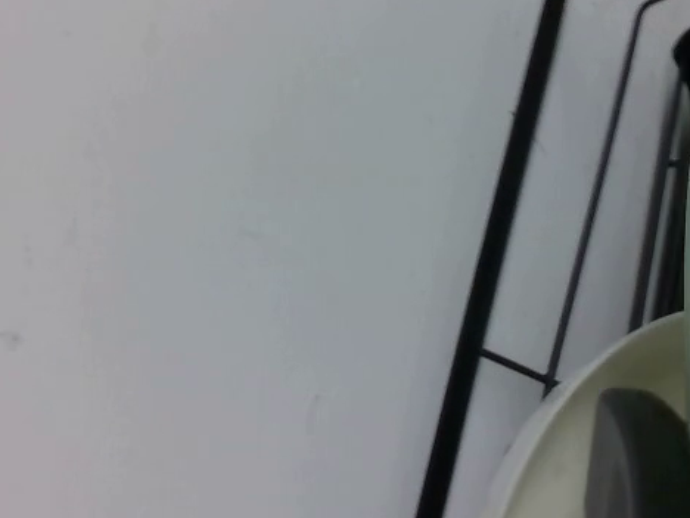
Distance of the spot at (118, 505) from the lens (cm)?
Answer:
About 29.6 cm.
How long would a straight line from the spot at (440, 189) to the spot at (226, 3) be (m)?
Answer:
About 0.115 m.
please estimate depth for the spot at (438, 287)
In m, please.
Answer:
About 0.368 m.
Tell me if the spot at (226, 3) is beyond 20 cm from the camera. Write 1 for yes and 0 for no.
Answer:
1
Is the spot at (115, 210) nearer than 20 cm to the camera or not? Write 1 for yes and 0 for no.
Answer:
0
